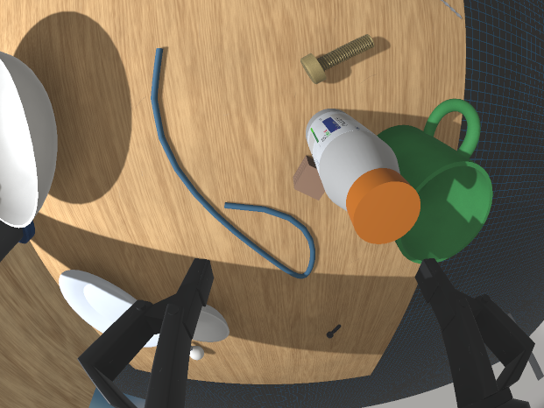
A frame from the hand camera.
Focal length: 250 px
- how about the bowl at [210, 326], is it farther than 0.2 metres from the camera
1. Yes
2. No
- 1.
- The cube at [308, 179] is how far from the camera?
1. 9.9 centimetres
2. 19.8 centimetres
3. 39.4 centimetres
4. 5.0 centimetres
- 2.
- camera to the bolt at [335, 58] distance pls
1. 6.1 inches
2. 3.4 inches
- 1.
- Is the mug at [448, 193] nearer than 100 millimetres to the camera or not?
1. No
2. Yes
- 1.
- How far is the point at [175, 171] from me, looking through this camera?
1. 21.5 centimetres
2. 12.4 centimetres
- 1.
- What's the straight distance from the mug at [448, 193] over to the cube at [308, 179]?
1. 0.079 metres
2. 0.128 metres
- 2.
